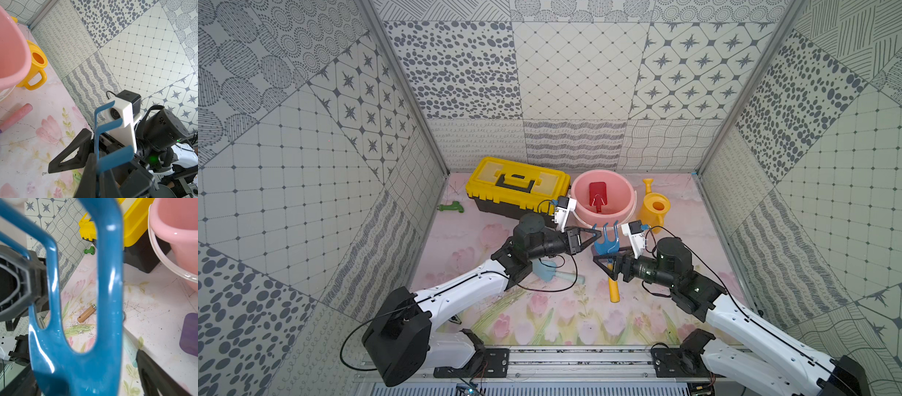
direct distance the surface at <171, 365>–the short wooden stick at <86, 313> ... 11 in
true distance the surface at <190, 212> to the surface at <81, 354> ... 12 in
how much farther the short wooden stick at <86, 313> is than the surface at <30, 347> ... 13 in
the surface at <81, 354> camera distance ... 3 in
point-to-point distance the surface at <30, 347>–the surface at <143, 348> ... 10 in
